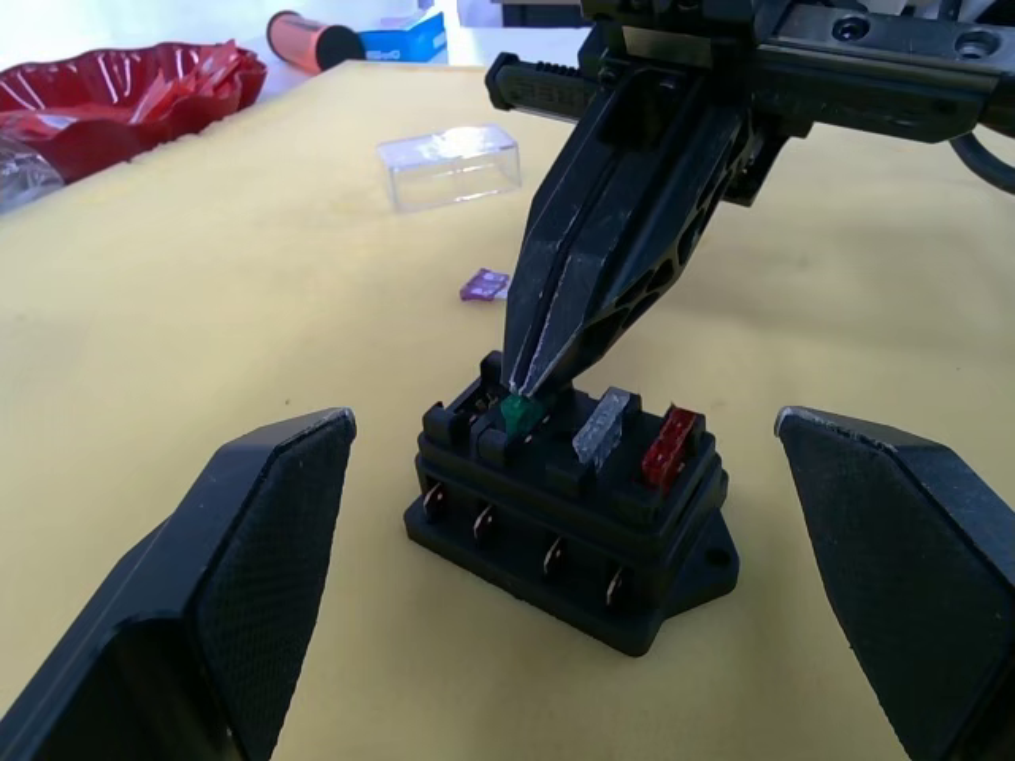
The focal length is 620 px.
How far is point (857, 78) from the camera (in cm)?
11.7
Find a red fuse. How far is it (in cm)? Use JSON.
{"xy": [663, 458], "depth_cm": 12.6}
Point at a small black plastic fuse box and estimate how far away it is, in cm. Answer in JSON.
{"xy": [608, 550], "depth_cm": 12.7}
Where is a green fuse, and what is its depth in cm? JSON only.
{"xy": [519, 411], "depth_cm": 13.4}
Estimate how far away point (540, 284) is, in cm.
12.8
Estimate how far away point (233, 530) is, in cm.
6.3
